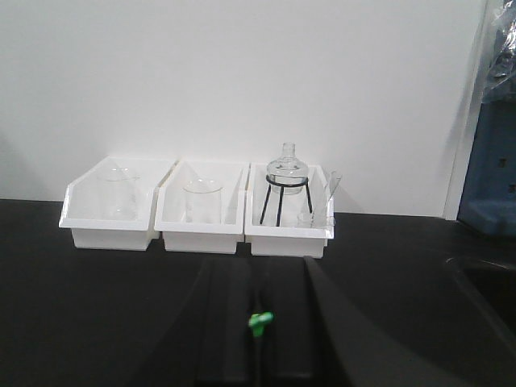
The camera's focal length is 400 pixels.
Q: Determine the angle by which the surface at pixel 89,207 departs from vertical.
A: 10°.
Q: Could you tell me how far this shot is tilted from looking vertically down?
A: 68°.
